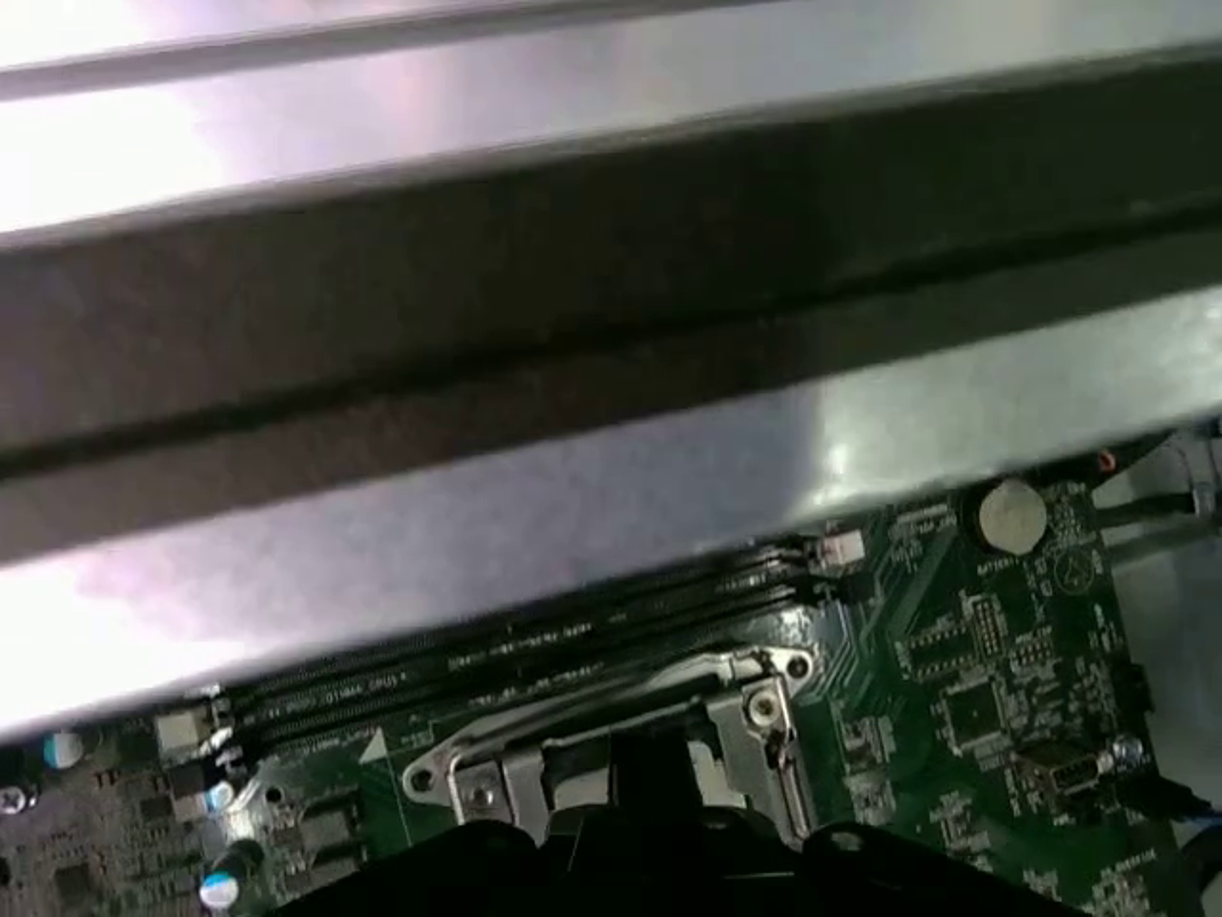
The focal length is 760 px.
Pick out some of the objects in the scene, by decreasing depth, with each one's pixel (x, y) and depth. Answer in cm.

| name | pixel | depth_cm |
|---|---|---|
| black cable | [1154, 507] | 23.0 |
| green circuit board | [951, 677] | 19.8 |
| silver metal bar | [146, 144] | 19.0 |
| metal CPU socket bracket | [524, 765] | 17.2 |
| cylindrical capacitor | [224, 793] | 16.0 |
| cylindrical capacitor | [226, 879] | 15.8 |
| cylindrical capacitor | [63, 749] | 15.4 |
| silver metal bar | [130, 619] | 3.0 |

